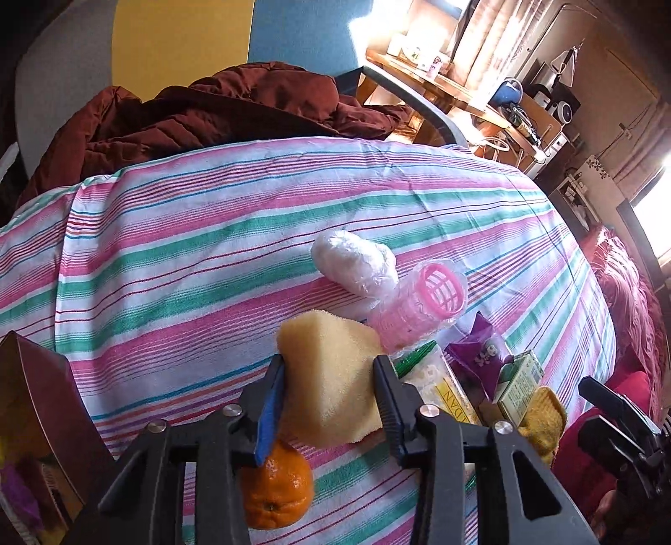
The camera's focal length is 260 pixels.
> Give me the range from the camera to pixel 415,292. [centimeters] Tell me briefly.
The depth of pixel 415,292 is 12.1 cm.
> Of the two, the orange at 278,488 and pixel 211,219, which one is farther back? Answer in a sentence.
When the orange at 278,488 and pixel 211,219 are compared by camera distance, the farther is pixel 211,219.
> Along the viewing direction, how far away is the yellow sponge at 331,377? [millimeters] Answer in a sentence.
Seen from the camera, the yellow sponge at 331,377 lies at a depth of 101 mm.
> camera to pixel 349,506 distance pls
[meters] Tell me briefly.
The camera is separated from pixel 349,506 by 0.115 m.
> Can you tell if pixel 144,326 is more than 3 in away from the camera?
yes
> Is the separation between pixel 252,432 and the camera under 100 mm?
yes
